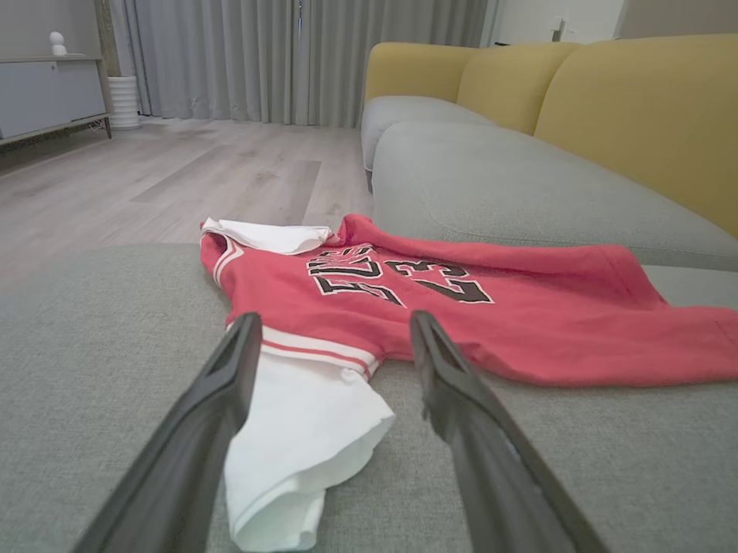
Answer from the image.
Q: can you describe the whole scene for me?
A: it's a living room seen from low over a grey cushioned surface, with a red and white sports-style shirt spread out on it. a sofa with grey seats and a yellow back runs along the right, and there are grey curtains at the back. on the left there's a pale wood-look floor, a low cabinet and a white pot.
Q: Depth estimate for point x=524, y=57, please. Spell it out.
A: One hundred sixty-nine centimetres
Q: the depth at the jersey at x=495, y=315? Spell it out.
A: Twenty-eight centimetres
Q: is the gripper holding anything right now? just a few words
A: no, nothing between the fingers
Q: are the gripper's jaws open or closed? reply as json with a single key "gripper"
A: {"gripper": "open"}
